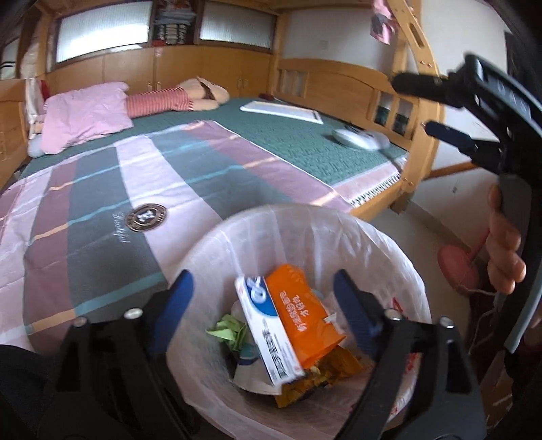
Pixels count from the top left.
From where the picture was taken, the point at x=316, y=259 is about 31cm away.
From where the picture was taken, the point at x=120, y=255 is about 26cm away.
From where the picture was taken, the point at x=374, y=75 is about 95cm away.
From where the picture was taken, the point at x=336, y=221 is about 27cm away.
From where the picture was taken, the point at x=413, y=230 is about 107cm away.
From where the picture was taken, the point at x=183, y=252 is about 29cm away.
